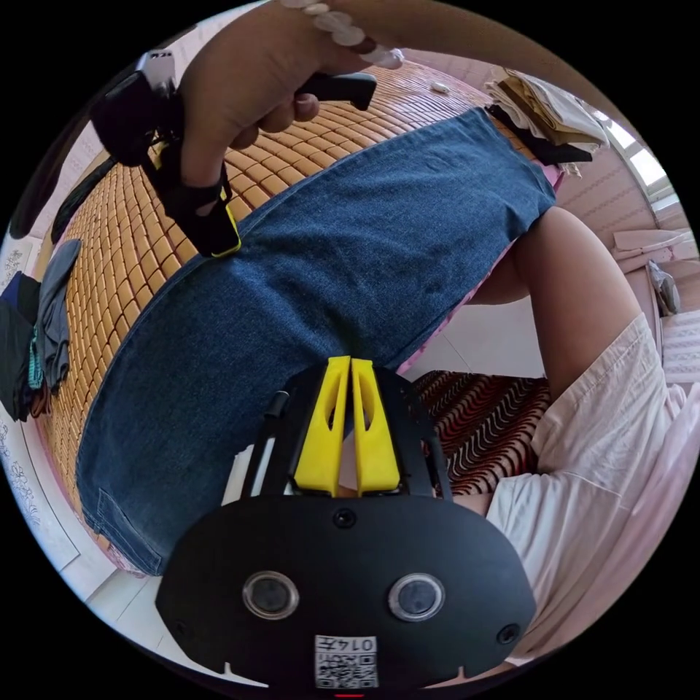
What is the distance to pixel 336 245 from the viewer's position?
6.29 inches

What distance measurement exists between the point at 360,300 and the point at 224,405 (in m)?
0.138

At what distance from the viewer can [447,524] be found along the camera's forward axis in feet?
0.139

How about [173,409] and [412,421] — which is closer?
[412,421]

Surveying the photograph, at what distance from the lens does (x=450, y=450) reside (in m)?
0.313

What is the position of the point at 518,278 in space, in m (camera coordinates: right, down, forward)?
(0.352, -0.168, 0.335)

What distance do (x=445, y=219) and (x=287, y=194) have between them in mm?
169

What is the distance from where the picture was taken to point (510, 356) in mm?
818

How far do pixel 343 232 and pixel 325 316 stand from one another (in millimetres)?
78

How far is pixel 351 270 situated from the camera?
0.162 metres

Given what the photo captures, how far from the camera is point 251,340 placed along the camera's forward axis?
14.6cm

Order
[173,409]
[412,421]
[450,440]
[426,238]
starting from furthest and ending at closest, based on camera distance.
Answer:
[450,440], [426,238], [173,409], [412,421]

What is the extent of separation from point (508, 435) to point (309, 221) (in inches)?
14.59

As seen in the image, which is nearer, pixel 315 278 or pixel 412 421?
pixel 412 421

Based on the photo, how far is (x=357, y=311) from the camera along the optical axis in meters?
0.159

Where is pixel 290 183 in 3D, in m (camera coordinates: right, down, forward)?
(-0.074, -0.204, 0.182)

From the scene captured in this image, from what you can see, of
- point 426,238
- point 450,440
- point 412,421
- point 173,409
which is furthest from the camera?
point 450,440

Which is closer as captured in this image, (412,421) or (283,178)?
(412,421)

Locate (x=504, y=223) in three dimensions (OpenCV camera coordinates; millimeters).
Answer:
(211, -188, 204)

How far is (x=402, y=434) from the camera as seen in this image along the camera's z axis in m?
0.076

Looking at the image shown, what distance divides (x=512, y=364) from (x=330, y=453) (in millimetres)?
1070

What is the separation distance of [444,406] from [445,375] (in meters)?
0.144

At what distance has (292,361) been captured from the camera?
0.491ft
